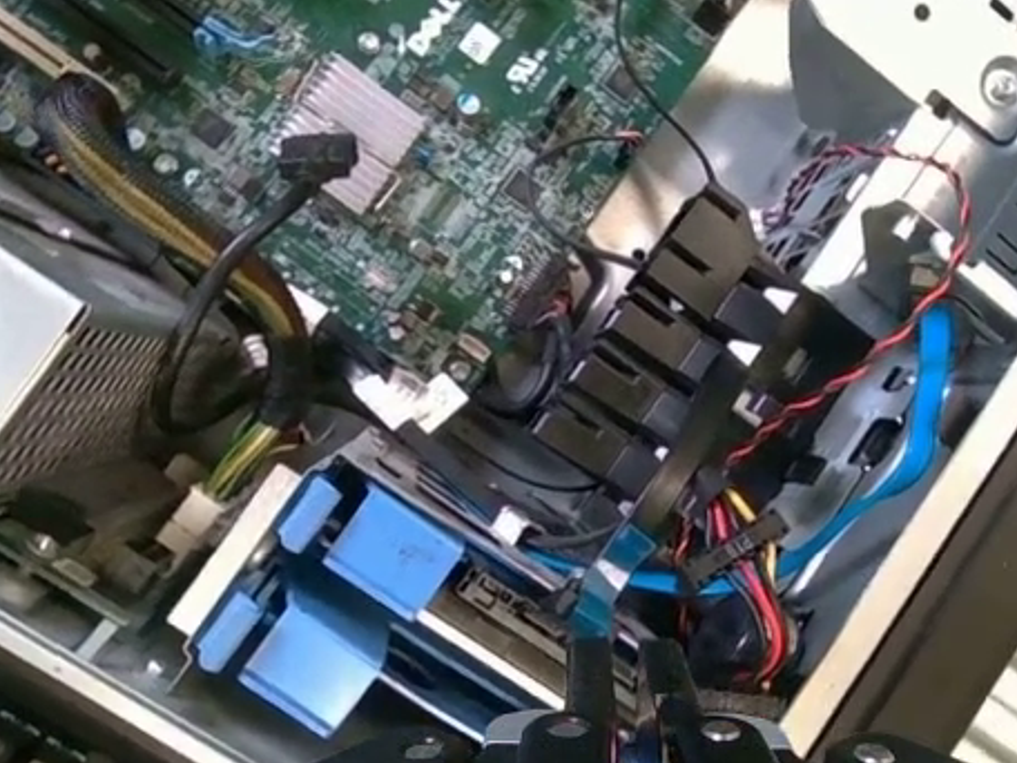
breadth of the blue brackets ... 1 inch
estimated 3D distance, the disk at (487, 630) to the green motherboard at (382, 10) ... 10 inches
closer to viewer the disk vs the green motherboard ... The disk
